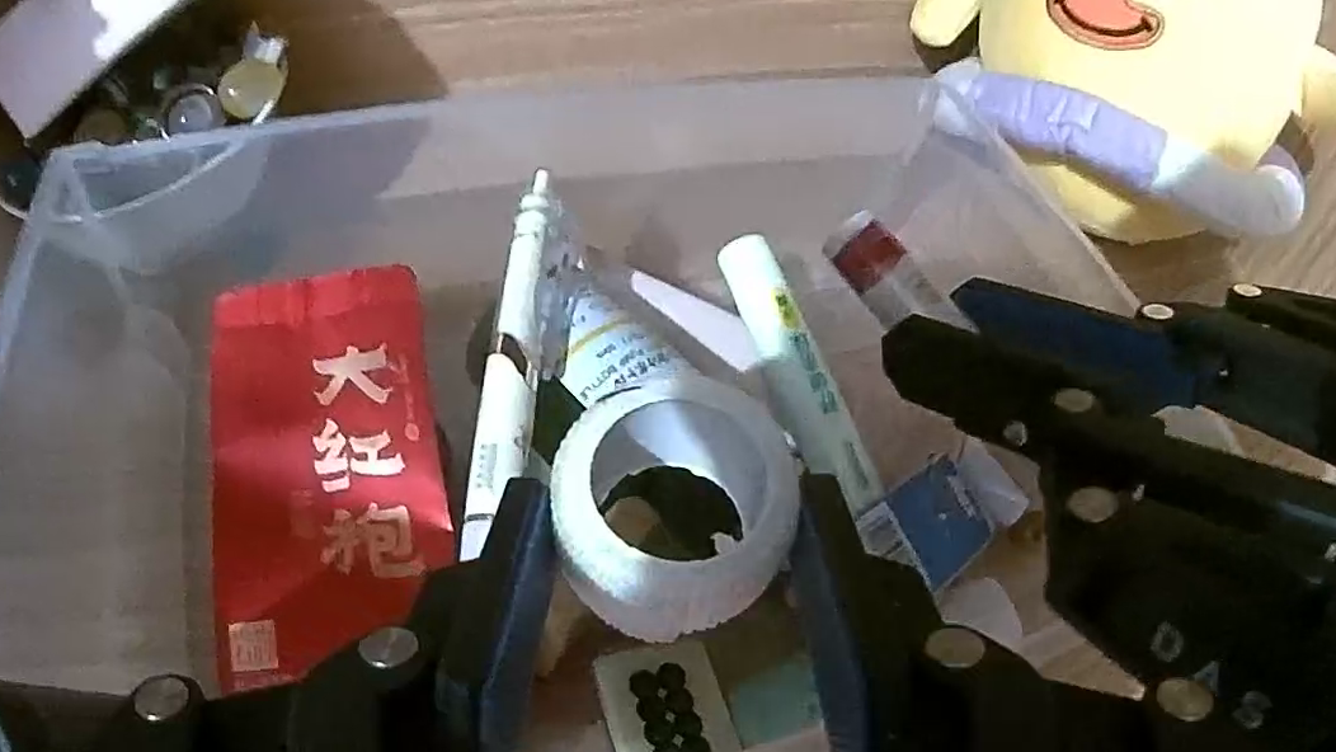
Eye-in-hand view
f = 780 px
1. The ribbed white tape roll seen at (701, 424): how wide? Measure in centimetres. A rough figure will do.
4 centimetres.
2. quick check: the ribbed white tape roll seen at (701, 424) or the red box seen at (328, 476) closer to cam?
The ribbed white tape roll.
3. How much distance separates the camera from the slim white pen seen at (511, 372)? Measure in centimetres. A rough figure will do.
16 centimetres.
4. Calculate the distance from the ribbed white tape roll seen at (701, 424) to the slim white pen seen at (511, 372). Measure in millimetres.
53 millimetres.
